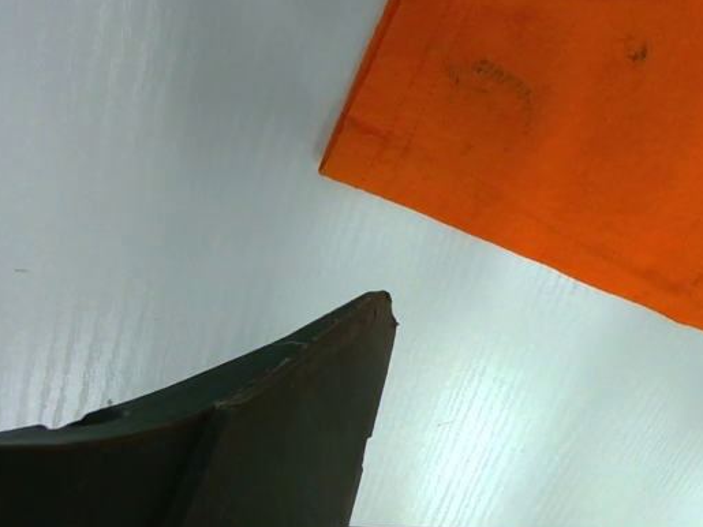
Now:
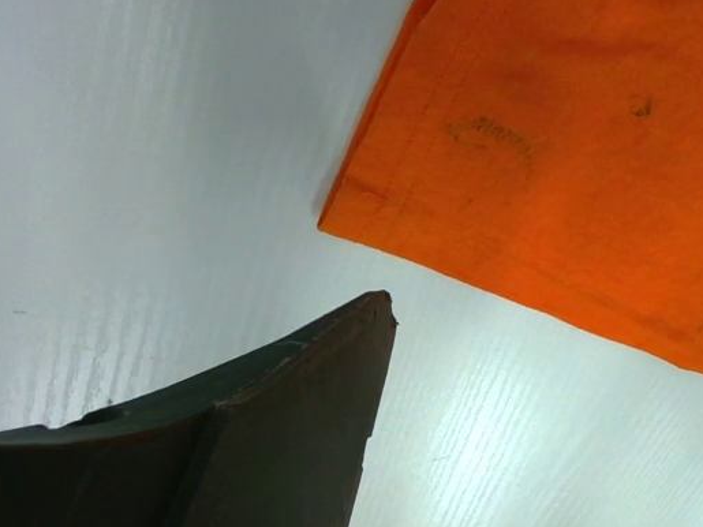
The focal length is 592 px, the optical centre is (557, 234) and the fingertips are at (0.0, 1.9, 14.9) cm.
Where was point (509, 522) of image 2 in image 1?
[514, 490]
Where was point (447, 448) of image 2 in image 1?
[451, 412]
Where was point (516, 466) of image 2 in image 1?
[520, 430]
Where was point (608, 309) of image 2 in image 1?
[606, 260]
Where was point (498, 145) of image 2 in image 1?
[499, 89]
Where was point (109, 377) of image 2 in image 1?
[112, 339]
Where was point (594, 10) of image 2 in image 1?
out of view
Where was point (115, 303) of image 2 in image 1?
[118, 263]
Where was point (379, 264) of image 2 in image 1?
[380, 211]
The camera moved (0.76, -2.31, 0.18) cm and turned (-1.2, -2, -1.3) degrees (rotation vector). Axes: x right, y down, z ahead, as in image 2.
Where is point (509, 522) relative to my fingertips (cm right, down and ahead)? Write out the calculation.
Same point in image 1: (514, 490)
Lens distortion: small
Without the rotation = (514, 490) rotated by (1.2, 2, 1.3) degrees = (529, 474)
Parallax in y = 474 − 522 = -48 px
Pixels from centre = 474 − 234 = 240 px
Depth = (focal length × move down − pixels from centre × move ahead) ÷ parallax = (592 × (-2.31) − 240 × 0.18) ÷ (-48) = (-1367.52 − 43.2) ÷ (-48) = -1410.72 ÷ (-48) = 29.4 cm
Right of the camera = (x − centre x) × depth ÷ focal length = (509 − 557) × 29.4 ÷ 592 = -2.4 cm
Down from the camera = (y − centre y) × depth ÷ focal length = (522 − 234) × 29.4 ÷ 592 = 14.3 cm
From the fingertips = (right, down, depth) − fingertips = (-2.4, 14.3, 29.4) − (0.0, 1.9, 14.9) = (-2.4, 12.4, 14.5) cm
Would the fingertips close on that exact spot? no
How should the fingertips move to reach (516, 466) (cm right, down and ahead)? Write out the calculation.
Same point in image 1: (520, 430)
Lens distortion: small
Without the rotation = (520, 430) rotated by (1.2, 2, 1.3) degrees = (537, 415)
Parallax in y = 415 − 466 = -51 px
Pixels from centre = 415 − 234 = 181 px
Depth = (focal length × move down − pixels from centre × move ahead) ÷ parallax = (592 × (-2.31) − 181 × 0.18) ÷ (-51) = (-1367.52 − 32.58) ÷ (-51) = -1400.1 ÷ (-51) = 27.5 cm
Right of the camera = (x − centre x) × depth ÷ focal length = (516 − 557) × 27.5 ÷ 592 = -1.9 cm
Down from the camera = (y − centre y) × depth ÷ focal length = (466 − 234) × 27.5 ÷ 592 = 10.8 cm
From the fingertips = (right, down, depth) − fingertips = (-1.9, 10.8, 27.5) − (0.0, 1.9, 14.9) = (-1.9, 8.9, 12.6) cm
Would the fingertips close on that exact spot? no
